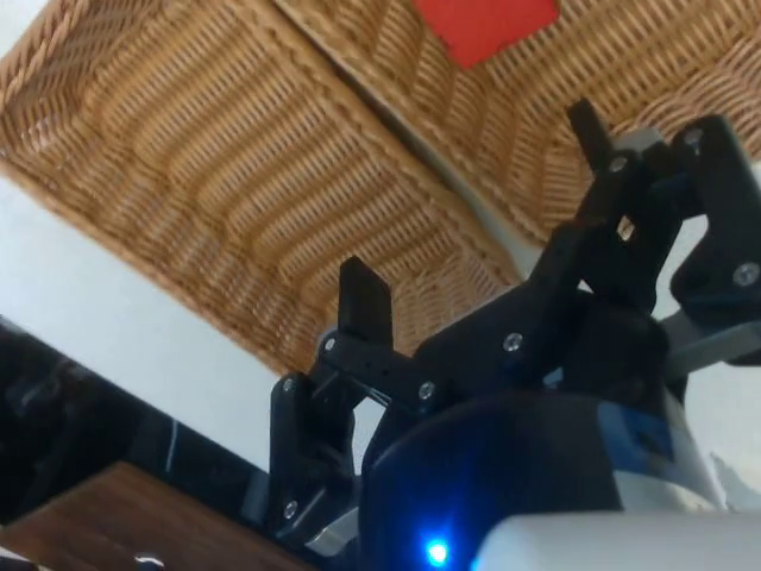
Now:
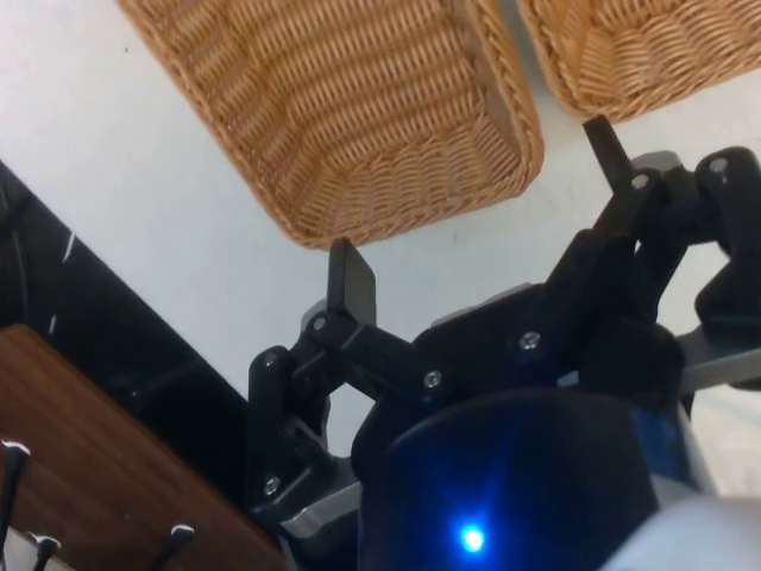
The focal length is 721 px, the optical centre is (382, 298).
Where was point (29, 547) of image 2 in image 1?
out of view
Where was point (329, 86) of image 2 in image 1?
[315, 241]
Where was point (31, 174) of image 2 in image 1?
[81, 354]
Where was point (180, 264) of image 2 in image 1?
[231, 407]
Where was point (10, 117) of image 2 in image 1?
[47, 313]
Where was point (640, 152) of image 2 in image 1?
hidden
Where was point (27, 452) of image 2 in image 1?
[161, 564]
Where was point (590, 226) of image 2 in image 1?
hidden
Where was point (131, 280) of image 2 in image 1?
[194, 425]
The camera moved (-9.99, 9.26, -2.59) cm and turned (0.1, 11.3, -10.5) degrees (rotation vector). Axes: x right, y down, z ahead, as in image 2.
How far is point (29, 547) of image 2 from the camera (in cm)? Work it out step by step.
Match in image 1: out of view, so can't triangulate
Depth ≈ 112.1 cm
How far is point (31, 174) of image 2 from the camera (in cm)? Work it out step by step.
Match in image 1: (81, 354)
Lens distortion: small
With the camera's turn undone = (81, 354) rotated by (-0.1, -11.3, 10.5) degrees = (-109, 286)
Parallax in x = -109 - 31 = -140 px
Pixels from centre = -109 - 382 = -491 px
Depth = (focal length * move right - pixels from centre * move ahead) / parallax = (721 * (-9.99) - (-491) * (-2.59)) / (-140) = (-7202.79 - 1271.69) / (-140) = -8474.48 / (-140) = 60.5 cm
